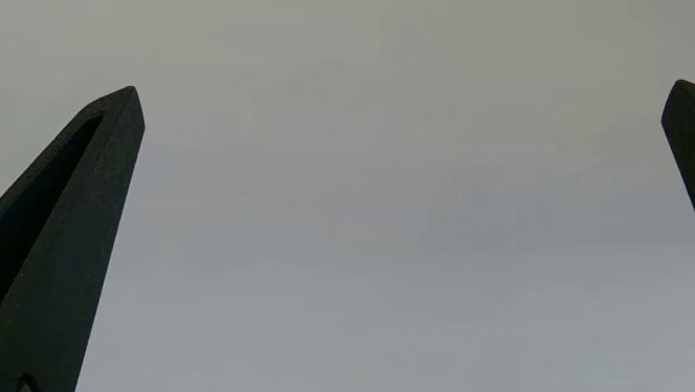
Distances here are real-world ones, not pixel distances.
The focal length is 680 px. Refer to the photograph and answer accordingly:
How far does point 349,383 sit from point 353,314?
3.5 cm

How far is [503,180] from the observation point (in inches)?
15.22

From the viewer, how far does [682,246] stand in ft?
1.163

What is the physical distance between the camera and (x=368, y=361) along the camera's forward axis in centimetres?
30.3

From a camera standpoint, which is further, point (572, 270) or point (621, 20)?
point (621, 20)

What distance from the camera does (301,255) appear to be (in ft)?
1.134

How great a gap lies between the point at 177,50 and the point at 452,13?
214 millimetres

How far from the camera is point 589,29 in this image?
0.509 meters

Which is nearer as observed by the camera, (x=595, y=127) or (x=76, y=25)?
(x=595, y=127)

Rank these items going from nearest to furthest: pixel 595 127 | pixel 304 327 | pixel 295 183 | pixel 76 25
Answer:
pixel 304 327 → pixel 295 183 → pixel 595 127 → pixel 76 25

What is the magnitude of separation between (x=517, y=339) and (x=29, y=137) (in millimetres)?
302

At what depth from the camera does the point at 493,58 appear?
47.8cm

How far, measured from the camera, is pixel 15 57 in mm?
468

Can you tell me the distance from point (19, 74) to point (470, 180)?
31.0 centimetres

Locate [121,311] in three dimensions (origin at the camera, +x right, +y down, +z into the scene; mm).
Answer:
(-105, 53, 318)

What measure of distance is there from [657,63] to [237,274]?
0.337m

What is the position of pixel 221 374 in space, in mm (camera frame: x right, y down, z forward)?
(-54, 76, 297)

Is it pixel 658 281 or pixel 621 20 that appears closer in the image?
pixel 658 281

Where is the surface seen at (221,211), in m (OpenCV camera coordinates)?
(-0.068, 0.008, 0.366)

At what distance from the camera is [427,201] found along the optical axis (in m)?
0.374

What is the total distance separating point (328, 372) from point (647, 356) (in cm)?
14.2

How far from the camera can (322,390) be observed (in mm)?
293

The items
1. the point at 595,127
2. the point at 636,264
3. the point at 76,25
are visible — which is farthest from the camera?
the point at 76,25
